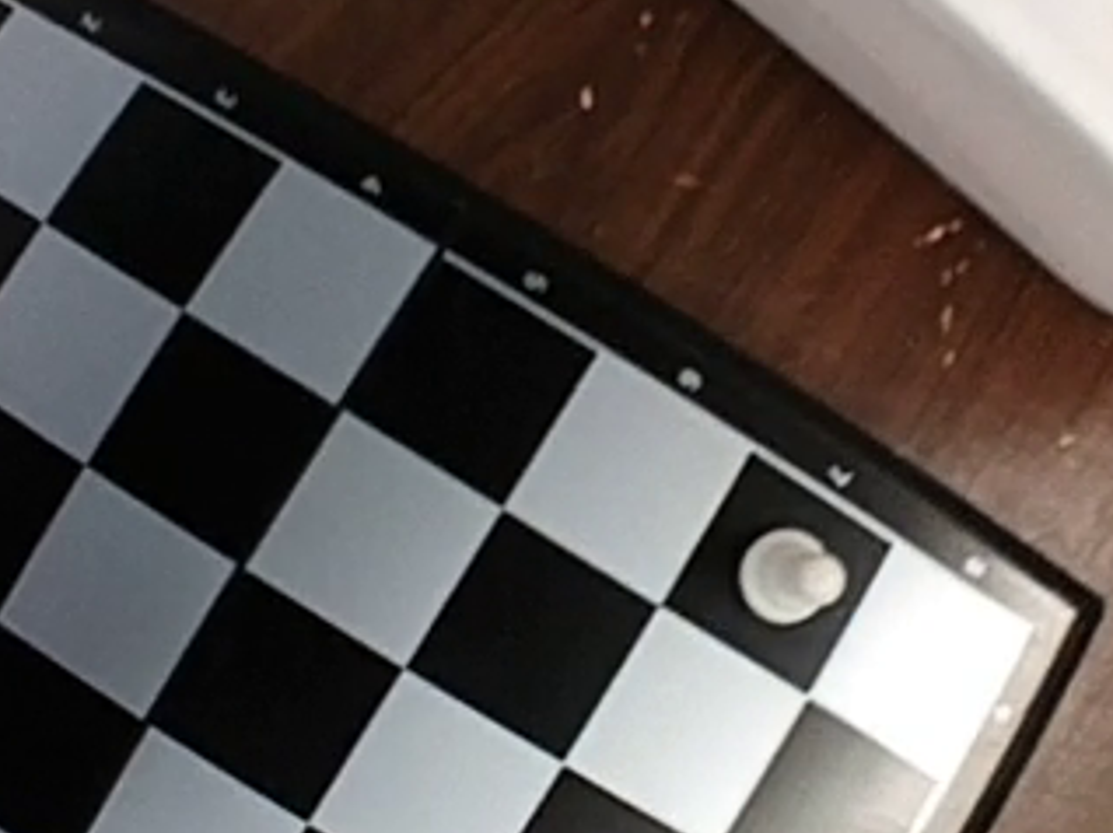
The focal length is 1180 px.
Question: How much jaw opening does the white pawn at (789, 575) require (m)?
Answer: approximately 0.016 m

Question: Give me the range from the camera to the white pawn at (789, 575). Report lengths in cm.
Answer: approximately 19.6 cm

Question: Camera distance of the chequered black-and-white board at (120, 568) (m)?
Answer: approximately 0.193 m

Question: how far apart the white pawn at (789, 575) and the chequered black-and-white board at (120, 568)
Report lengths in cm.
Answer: approximately 11.4 cm

